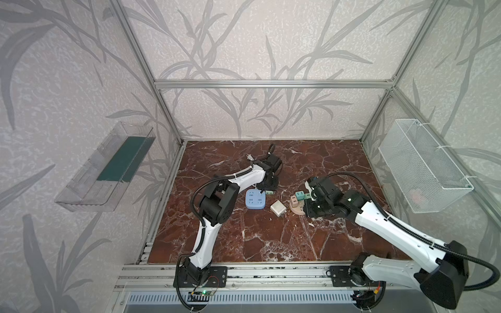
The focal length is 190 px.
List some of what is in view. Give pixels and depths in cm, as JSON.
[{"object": "white plug adapter", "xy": [278, 207], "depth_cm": 91.5}, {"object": "aluminium frame", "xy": [221, 277], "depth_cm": 74.7}]
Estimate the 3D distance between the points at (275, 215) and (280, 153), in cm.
39.7
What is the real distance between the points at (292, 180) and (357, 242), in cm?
40.8
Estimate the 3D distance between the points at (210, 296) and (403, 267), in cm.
64.5
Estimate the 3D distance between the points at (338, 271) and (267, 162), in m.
0.52
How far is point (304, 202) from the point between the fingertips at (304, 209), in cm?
10.5
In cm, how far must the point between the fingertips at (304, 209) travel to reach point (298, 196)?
12.4
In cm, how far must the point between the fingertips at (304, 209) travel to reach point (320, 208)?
14.4
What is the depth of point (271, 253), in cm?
81.1
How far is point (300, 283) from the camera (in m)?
0.74
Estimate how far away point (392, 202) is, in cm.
101.2
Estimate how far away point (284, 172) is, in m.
1.08
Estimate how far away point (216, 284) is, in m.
0.73
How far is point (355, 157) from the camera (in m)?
1.15
